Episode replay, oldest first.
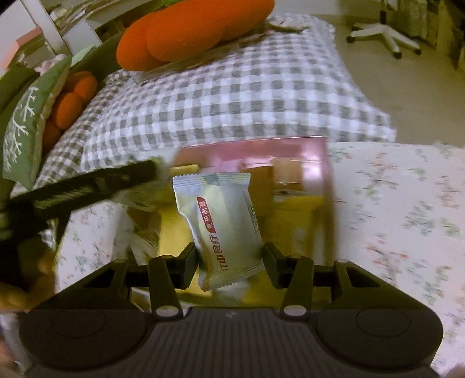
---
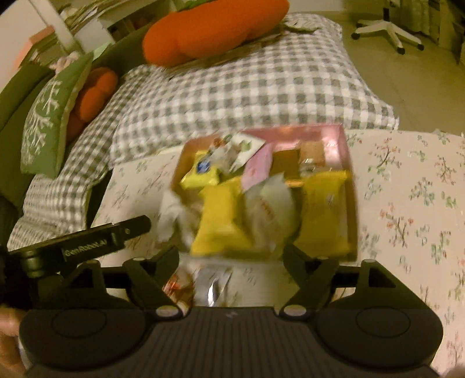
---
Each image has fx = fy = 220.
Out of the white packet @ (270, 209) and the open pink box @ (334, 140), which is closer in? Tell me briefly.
Should be the white packet.
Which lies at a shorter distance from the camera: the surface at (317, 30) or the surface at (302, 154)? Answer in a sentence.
The closer one is the surface at (302, 154).
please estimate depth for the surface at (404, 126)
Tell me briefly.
Roughly 632 mm from the viewpoint.
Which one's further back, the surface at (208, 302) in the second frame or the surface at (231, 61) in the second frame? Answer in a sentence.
The more distant is the surface at (231, 61) in the second frame.
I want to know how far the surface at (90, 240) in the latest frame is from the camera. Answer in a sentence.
The surface at (90, 240) in the latest frame sits about 133 mm away.
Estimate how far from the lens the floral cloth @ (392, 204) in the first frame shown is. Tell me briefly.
Close to 207 mm.
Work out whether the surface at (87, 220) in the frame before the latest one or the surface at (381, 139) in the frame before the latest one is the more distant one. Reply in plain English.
Probably the surface at (87, 220) in the frame before the latest one.
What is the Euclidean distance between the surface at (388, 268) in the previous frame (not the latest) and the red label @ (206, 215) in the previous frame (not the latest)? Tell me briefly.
Around 198 mm.
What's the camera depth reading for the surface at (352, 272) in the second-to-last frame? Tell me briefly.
Estimated at 75 mm.
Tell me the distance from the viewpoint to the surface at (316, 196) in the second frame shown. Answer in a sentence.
I'd estimate 224 mm.
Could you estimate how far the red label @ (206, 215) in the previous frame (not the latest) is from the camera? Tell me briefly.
136 mm.
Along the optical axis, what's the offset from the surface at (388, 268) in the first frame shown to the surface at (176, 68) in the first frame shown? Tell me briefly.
About 201 mm further away.
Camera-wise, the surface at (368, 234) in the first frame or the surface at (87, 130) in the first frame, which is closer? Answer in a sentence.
The surface at (368, 234) in the first frame is closest.
